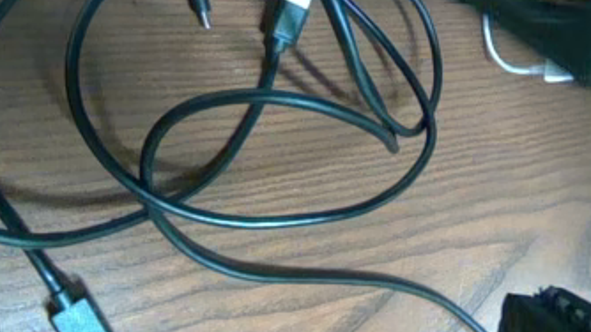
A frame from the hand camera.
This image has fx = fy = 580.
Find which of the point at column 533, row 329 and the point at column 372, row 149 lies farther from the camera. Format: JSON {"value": "point at column 372, row 149"}
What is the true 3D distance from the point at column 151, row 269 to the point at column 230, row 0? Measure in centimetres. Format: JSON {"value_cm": 12.1}
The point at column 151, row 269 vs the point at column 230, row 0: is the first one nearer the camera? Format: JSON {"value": true}
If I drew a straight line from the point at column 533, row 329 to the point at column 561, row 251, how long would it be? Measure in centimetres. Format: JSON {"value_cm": 29.6}
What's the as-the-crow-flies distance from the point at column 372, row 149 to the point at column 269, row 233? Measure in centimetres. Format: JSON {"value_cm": 7.3}
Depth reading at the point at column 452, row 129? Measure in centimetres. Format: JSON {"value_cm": 32.6}
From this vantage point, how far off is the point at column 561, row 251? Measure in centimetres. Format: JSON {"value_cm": 36.9}
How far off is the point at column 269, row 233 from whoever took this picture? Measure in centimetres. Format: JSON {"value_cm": 25.0}
